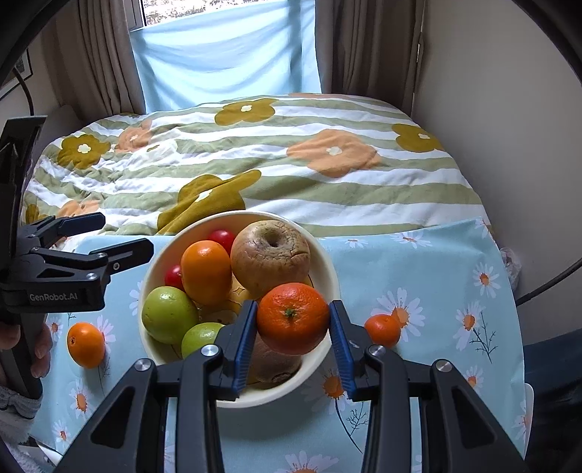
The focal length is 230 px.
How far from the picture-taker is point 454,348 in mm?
180

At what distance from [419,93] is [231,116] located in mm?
989

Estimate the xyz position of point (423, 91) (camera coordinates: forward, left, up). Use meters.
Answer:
(0.886, -0.698, 0.789)

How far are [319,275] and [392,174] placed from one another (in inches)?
20.35

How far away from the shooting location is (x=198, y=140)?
2.491 ft

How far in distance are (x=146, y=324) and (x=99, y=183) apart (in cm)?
91.0

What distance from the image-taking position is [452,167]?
0.58 metres

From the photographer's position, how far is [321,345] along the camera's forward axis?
16.8 centimetres

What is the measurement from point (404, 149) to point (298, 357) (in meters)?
0.77

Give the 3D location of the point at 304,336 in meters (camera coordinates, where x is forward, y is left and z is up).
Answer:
(0.096, -0.006, -0.045)

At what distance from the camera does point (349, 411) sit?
157 millimetres

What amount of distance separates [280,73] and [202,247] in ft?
4.42

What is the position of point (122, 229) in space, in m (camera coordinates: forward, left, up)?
(0.539, 0.492, 0.029)

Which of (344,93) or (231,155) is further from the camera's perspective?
(344,93)

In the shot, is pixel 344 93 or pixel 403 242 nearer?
pixel 403 242

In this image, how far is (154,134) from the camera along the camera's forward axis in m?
0.83

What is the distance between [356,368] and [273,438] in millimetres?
160

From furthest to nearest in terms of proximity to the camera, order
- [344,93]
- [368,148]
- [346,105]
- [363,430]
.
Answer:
[344,93]
[346,105]
[368,148]
[363,430]

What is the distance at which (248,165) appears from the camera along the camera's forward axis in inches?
25.76

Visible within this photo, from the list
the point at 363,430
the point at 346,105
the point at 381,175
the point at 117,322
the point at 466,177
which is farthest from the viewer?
the point at 346,105

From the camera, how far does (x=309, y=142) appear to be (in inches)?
27.96

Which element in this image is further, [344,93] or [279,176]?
[344,93]

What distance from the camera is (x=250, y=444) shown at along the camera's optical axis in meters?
0.14
